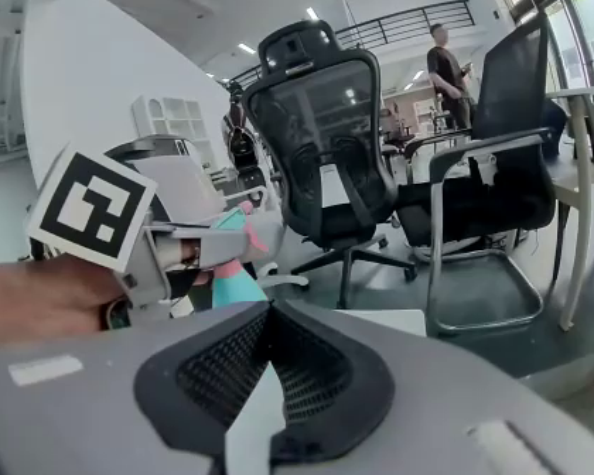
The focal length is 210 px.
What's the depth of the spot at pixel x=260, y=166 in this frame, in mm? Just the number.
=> 2062
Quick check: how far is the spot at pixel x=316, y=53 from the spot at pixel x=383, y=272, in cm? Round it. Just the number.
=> 105
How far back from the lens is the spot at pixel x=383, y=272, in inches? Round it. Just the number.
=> 45
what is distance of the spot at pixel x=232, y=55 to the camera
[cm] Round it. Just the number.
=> 456
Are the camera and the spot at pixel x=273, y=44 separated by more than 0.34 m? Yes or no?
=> Yes.
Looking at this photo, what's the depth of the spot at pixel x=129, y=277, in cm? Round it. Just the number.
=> 12
